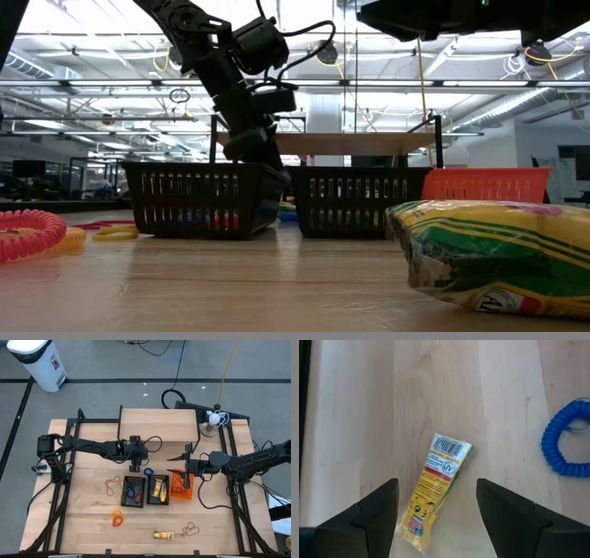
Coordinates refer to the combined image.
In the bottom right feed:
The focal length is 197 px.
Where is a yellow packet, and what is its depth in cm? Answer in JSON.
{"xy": [434, 488], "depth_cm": 15.3}
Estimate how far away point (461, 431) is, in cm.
17.4
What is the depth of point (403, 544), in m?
0.18
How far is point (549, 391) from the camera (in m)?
0.15
